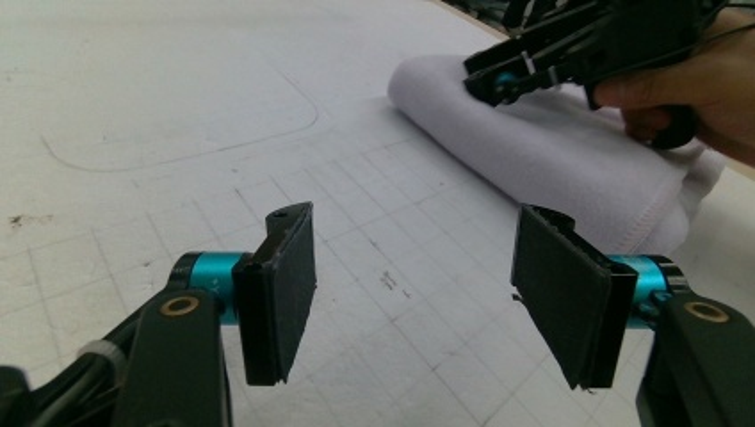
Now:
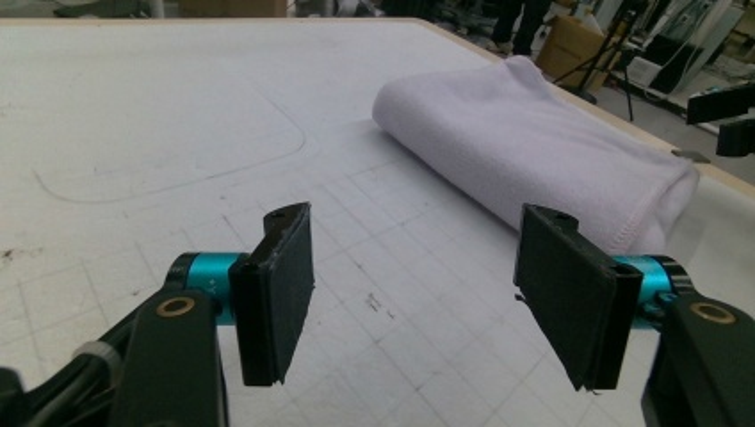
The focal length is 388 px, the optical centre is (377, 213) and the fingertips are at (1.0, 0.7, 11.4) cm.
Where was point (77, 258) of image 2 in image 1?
[87, 227]
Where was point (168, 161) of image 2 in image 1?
[178, 131]
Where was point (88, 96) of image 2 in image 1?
[96, 64]
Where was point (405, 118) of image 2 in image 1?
[419, 99]
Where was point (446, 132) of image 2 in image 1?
[460, 115]
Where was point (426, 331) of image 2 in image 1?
[442, 311]
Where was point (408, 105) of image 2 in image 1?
[423, 87]
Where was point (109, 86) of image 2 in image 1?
[117, 54]
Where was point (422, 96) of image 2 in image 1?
[437, 79]
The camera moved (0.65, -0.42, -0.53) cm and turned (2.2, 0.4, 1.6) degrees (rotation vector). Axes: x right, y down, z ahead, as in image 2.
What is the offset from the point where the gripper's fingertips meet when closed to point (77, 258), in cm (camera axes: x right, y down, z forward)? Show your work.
Match in image 1: (87, 227)
Lens distortion: small
Corrected for the turn = (87, 227) rotated by (-2.2, -0.4, -1.6) degrees = (83, 250)
Parallax in y = 250 - 258 = -8 px, too small to triangulate
Depth by eye: about 15.6 cm
Right of the camera = (x - centre x) * depth / focal length = (77 - 377) * 15.6 / 388 = -12.1 cm
Down from the camera = (y - centre y) * depth / focal length = (258 - 213) * 15.6 / 388 = 1.8 cm
Offset = (right, down, depth) - fingertips = (-12.1, 1.8, 15.6) - (1.0, 0.7, 11.4) = (-13.1, 1.1, 4.2) cm
Between the fingers? no
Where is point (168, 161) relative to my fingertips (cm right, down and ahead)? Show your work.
Match in image 1: (178, 131)
Lens distortion: small
Corrected for the turn = (178, 131) rotated by (-2.2, -0.4, -1.6) degrees = (174, 152)
Parallax in y = 152 - 161 = -9 px, too small to triangulate
Depth by eye: about 21.3 cm
Right of the camera = (x - centre x) * depth / focal length = (168 - 377) * 21.3 / 388 = -11.5 cm
Down from the camera = (y - centre y) * depth / focal length = (161 - 213) * 21.3 / 388 = -2.9 cm
Offset = (right, down, depth) - fingertips = (-11.5, -2.9, 21.3) - (1.0, 0.7, 11.4) = (-12.5, -3.6, 9.9) cm
Between the fingers? no
